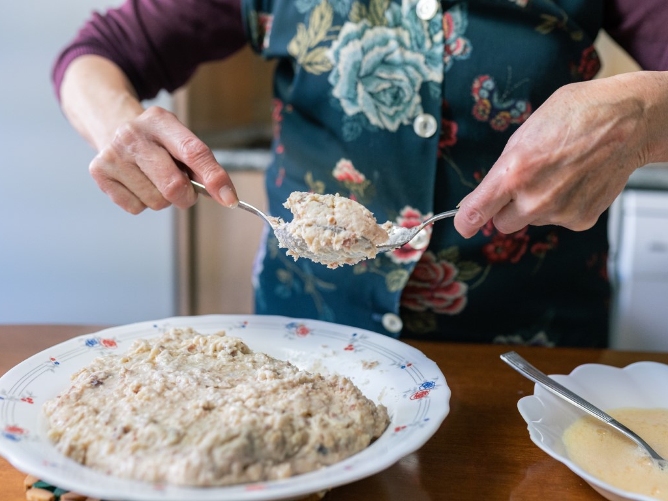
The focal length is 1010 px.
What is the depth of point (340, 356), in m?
0.655
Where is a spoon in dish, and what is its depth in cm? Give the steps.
Pixel: (575, 400)
Edge pixels: (501, 355), (664, 460)
Span in the image = √((664 − 501)² + (460 − 355)²) = 194 px
Actual span ≈ 11.3 cm
Distance from the camera = focal length × actual span / span in the image = 1010 × 11.3 / 194 = 58.8 cm
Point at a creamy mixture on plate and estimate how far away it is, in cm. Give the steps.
Pixel: (209, 413)
Edge pixels: (44, 410), (387, 419)
Span in the image = √((387 − 44)² + (419 − 410)²) = 343 px
Actual span ≈ 18.5 cm
Distance from the camera = focal length × actual span / span in the image = 1010 × 18.5 / 343 = 54.5 cm
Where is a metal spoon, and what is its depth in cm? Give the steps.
Pixel: (296, 241)
Edge pixels: (191, 184), (363, 258)
Span in the image = √((363 − 191)² + (258 − 184)²) = 187 px
Actual span ≈ 12.0 cm
Distance from the camera = focal length × actual span / span in the image = 1010 × 12.0 / 187 = 64.8 cm
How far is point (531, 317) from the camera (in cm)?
79.9
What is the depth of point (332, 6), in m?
0.755
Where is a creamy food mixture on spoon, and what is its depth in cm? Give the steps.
Pixel: (329, 229)
Edge pixels: (274, 220), (388, 238)
Span in the image = √((388 − 274)² + (238 − 220)²) = 115 px
Actual span ≈ 7.2 cm
Distance from the camera = focal length × actual span / span in the image = 1010 × 7.2 / 115 = 63.2 cm
